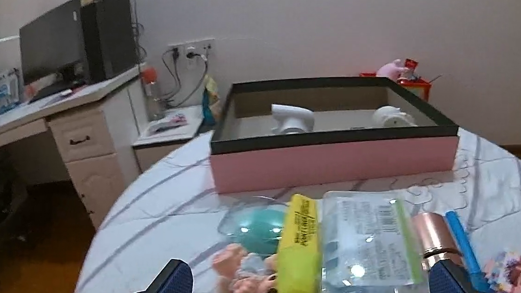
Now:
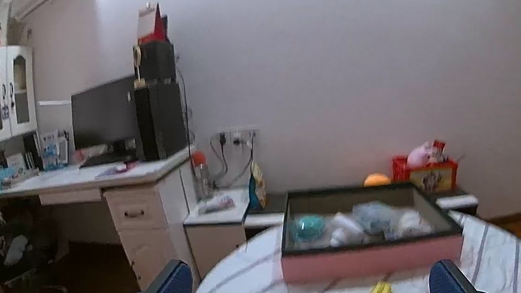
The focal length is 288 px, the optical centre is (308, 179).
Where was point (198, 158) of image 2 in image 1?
[149, 75]
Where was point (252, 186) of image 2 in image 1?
[205, 101]
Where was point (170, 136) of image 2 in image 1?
[118, 53]
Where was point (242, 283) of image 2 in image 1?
[163, 196]
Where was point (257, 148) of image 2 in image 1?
[212, 61]
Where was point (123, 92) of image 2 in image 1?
[69, 13]
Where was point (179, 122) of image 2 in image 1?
[128, 38]
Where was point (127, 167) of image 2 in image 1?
[73, 91]
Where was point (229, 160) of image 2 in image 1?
[183, 75]
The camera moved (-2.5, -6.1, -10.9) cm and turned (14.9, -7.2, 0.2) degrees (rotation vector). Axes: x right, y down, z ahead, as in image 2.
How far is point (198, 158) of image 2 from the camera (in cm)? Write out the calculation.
In image 1: (149, 75)
Lens distortion: too large to triangulate
Estimated depth: about 142.9 cm
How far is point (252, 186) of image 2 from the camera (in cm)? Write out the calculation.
In image 1: (205, 101)
Lens distortion: too large to triangulate
Estimated depth: about 141.4 cm
